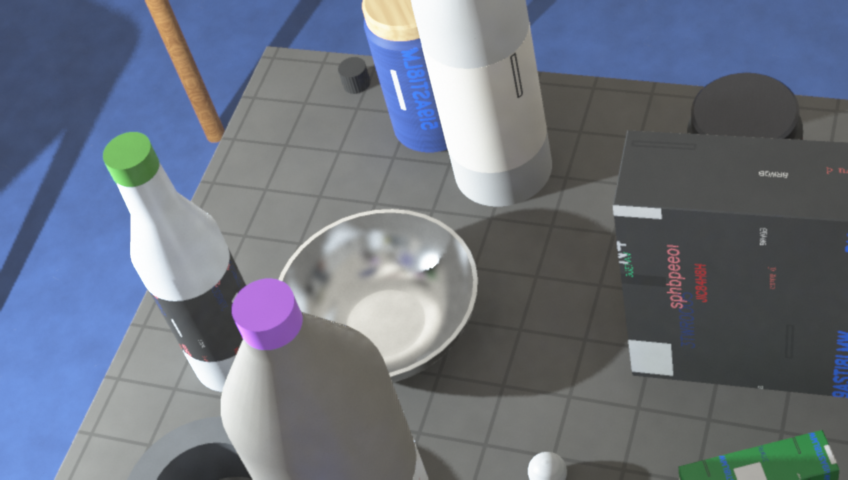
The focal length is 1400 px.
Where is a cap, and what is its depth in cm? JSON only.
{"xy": [354, 75], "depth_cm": 115.2}
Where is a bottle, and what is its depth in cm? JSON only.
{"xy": [179, 259], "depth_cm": 89.2}
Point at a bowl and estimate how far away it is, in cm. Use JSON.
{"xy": [389, 284], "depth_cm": 103.4}
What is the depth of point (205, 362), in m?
0.98
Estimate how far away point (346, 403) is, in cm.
68.2
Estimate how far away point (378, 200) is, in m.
1.09
